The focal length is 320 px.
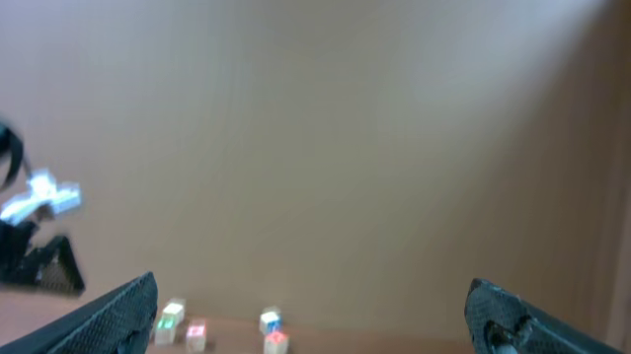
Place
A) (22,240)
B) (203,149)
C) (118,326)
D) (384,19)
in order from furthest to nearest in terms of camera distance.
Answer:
(203,149), (384,19), (22,240), (118,326)

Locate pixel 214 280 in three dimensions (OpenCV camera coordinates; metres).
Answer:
(-0.205, 0.211, 0.650)

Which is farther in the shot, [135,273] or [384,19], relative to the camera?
[135,273]

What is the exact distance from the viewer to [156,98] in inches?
24.23

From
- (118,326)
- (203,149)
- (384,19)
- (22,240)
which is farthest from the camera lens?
(203,149)

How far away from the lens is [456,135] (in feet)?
1.95

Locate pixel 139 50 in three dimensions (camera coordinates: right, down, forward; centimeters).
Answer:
(-33.8, -24.4, 60.7)

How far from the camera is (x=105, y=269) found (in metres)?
0.66

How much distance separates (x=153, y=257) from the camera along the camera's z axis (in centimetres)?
65.2

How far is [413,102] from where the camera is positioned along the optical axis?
1.940ft

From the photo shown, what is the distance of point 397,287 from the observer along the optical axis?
0.63 m

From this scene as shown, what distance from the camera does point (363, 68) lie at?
589 millimetres

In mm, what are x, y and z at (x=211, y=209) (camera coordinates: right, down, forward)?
(-206, 65, 635)

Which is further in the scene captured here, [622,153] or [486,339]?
[622,153]

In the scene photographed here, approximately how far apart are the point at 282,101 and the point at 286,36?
0.385 feet

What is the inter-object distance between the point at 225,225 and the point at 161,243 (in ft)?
0.46

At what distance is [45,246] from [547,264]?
784 millimetres

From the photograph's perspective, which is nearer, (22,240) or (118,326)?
(118,326)

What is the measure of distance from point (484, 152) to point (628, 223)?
0.957 feet

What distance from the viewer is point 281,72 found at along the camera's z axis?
1.960 ft

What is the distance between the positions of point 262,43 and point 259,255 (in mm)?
409

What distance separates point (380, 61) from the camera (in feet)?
1.92

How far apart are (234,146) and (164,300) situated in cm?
35.6
